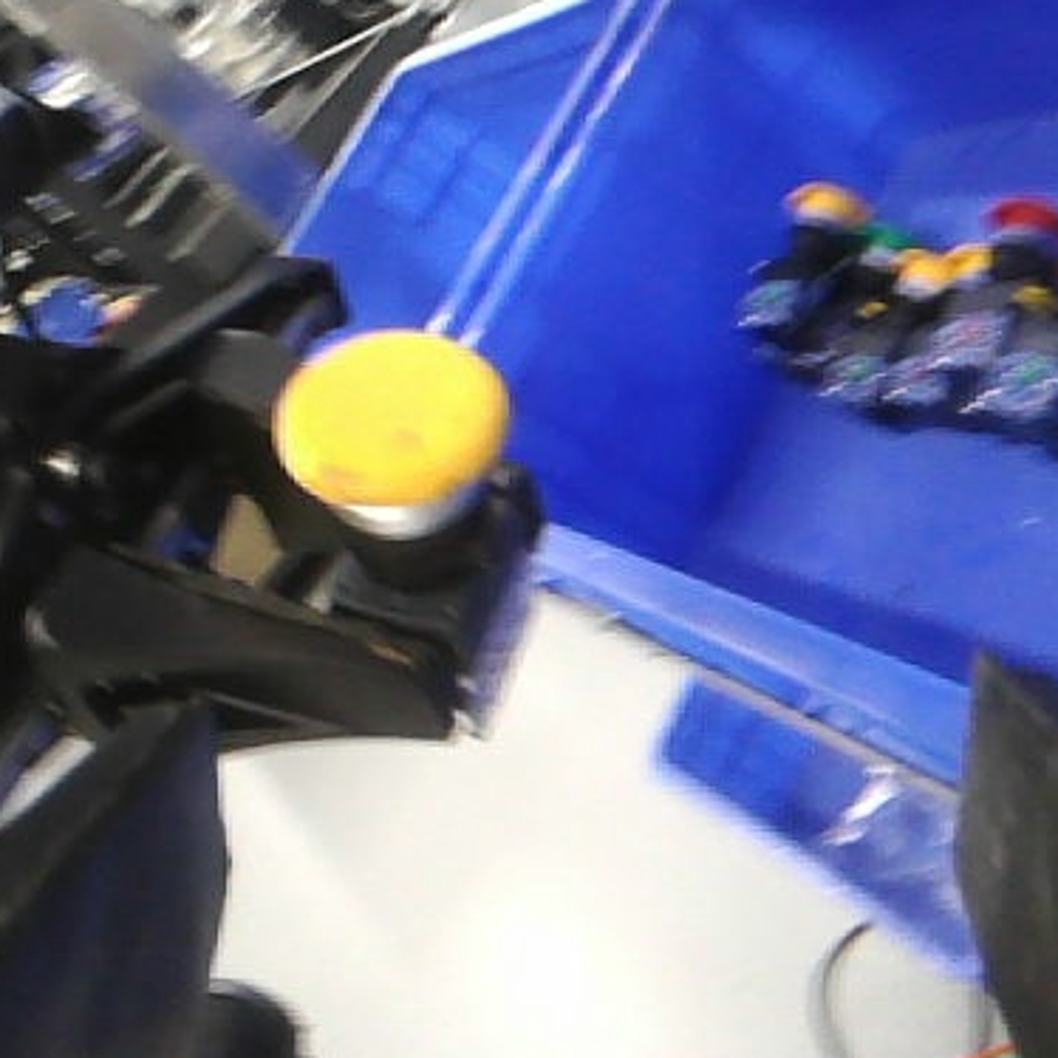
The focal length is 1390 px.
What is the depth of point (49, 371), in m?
0.277
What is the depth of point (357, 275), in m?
1.147
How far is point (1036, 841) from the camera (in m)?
0.099
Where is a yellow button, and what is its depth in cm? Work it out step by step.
Position in the image: (391, 417)
Endpoints: (272, 418), (507, 418)
Size in pixels = 507 - 272 = 235 px
True size ~ 3.8 cm
Distance = focal length * true size / size in pixels = 1390 * 3.8 / 235 = 22.5 cm
